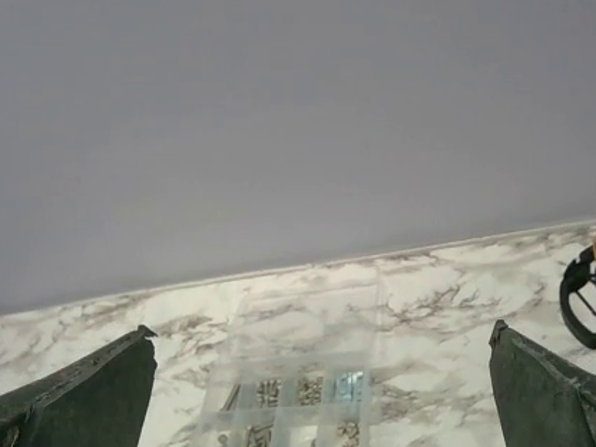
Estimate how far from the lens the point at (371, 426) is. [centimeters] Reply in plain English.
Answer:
The camera is 60.4 cm from the point at (371, 426).
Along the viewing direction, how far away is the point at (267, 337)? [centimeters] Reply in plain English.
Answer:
Looks like 75.4 cm.
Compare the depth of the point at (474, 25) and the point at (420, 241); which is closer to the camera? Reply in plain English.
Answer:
That would be the point at (474, 25).
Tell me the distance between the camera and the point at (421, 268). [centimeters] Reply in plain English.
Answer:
Estimated at 75.1 cm.
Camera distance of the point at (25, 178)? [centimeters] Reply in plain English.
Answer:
It's about 79.4 cm away.
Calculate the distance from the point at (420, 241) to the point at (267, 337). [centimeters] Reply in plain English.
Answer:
Estimated: 25.1 cm.
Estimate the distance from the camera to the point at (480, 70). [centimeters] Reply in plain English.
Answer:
I'd say 60.8 cm.
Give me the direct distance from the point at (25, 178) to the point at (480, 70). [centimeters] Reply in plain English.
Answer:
Somewhere around 60.4 cm.
